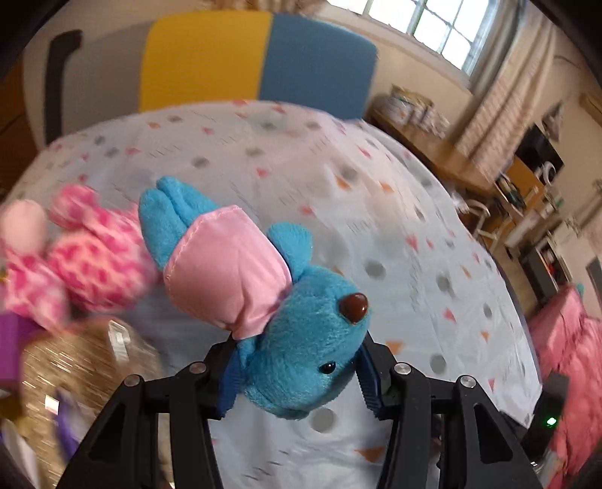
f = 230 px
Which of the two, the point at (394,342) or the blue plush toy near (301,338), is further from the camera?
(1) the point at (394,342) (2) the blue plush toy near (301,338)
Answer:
(1) the point at (394,342)
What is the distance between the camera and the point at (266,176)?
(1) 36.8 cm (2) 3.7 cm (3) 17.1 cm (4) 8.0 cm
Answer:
(1) 36.8 cm
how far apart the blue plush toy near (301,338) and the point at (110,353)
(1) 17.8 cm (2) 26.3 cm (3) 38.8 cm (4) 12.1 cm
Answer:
(4) 12.1 cm
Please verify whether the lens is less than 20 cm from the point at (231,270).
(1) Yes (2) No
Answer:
(1) Yes
